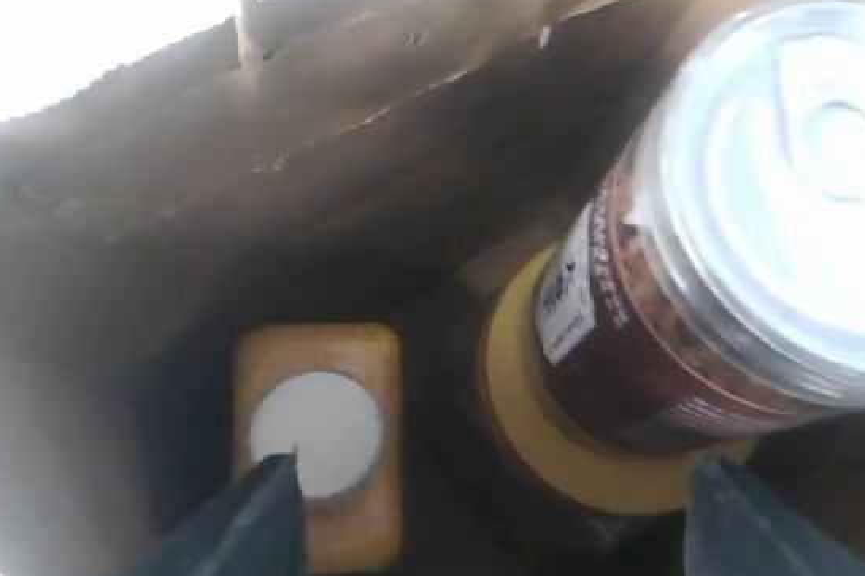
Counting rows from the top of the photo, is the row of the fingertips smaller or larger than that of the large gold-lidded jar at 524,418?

The row number is larger for the fingertips.

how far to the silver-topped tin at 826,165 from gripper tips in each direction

Looks like 2 inches right, 2 inches up and 1 inch forward.

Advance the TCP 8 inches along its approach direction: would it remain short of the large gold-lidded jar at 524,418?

no

